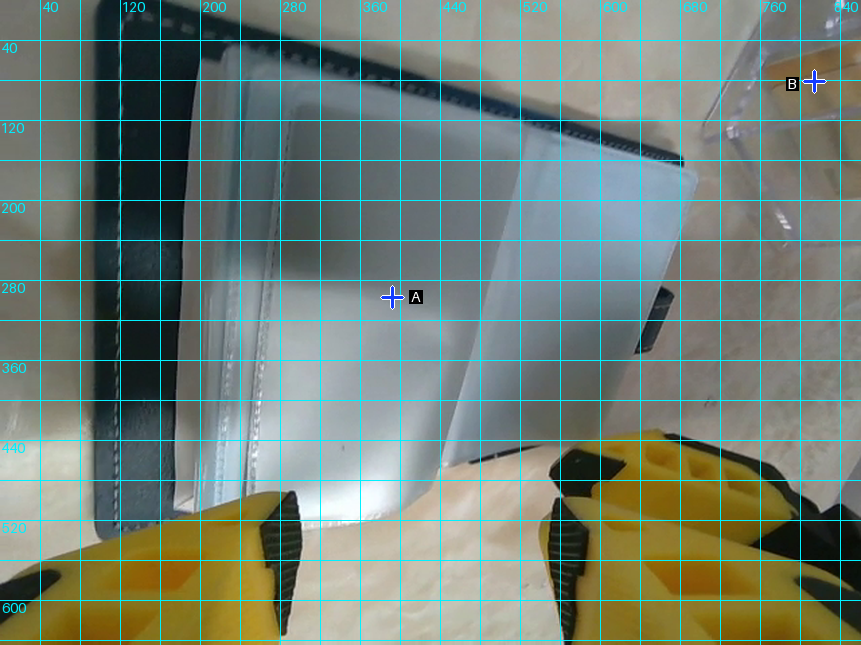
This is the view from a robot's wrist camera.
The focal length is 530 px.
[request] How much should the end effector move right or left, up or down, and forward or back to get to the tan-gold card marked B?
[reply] It needs 0.125 meters right, 0.069 meters up and 0.119 meters forward.
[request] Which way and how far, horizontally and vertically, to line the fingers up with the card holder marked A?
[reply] Move 0.007 meters left and 0.027 meters up to align with the card holder marked A.
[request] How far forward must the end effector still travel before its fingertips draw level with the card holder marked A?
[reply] 0.037 meters from the fingertips.
